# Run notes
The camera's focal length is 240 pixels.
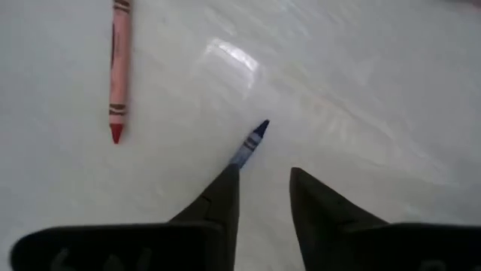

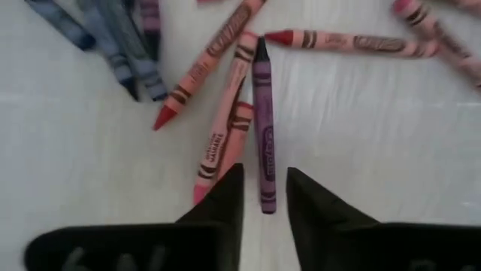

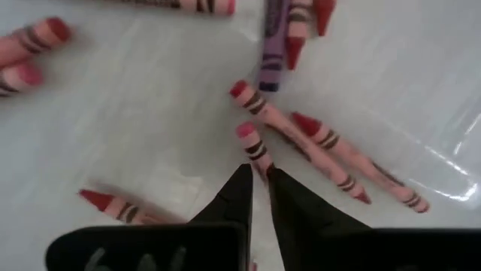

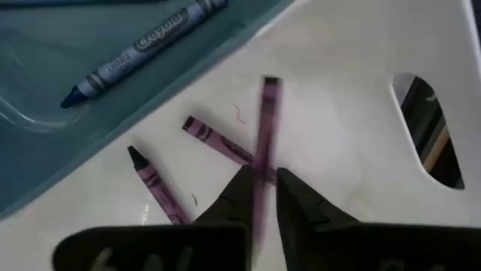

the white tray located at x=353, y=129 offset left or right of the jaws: right: 53 millimetres
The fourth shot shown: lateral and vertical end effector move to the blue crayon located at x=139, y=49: left: 56 millimetres; up: 54 millimetres
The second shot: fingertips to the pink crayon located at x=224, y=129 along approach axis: 12 millimetres
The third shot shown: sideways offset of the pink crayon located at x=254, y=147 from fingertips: left: 5 millimetres
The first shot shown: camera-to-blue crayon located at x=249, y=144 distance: 156 millimetres
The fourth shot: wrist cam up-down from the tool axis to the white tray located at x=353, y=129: up: 10 millimetres
